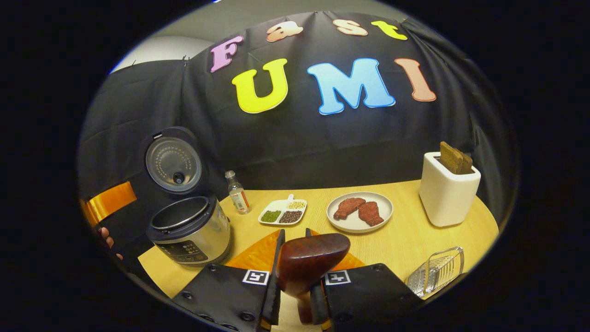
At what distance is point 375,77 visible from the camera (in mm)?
477

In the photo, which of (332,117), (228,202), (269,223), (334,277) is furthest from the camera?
(228,202)

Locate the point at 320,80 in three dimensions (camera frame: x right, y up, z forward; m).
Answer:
(0.106, 0.450, 0.541)

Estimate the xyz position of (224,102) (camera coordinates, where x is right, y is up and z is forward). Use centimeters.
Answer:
(-39.7, 41.9, 66.3)

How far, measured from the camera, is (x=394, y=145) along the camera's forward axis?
54.6cm

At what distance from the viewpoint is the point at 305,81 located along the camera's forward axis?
0.56m

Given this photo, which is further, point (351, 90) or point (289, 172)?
point (289, 172)

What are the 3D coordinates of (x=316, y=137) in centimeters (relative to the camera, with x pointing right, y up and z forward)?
(8.7, 15.7, 62.3)

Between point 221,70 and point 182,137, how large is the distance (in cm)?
67.2

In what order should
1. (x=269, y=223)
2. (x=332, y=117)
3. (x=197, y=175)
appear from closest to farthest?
1. (x=197, y=175)
2. (x=269, y=223)
3. (x=332, y=117)

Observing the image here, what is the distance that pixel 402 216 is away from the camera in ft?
1.11

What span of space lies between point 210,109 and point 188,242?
792 mm

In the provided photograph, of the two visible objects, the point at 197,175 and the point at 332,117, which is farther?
the point at 332,117

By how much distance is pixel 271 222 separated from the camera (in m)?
0.46

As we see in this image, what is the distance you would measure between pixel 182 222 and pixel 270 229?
0.904 feet

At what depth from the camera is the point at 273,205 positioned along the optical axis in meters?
0.58

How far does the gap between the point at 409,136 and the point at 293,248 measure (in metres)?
0.72

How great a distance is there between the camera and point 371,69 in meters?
0.47

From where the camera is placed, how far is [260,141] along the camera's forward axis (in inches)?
27.02

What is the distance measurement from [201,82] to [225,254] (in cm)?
103.6

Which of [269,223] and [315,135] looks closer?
[269,223]

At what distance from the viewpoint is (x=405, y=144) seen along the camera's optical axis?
530 millimetres

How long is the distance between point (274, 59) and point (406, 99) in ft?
2.22
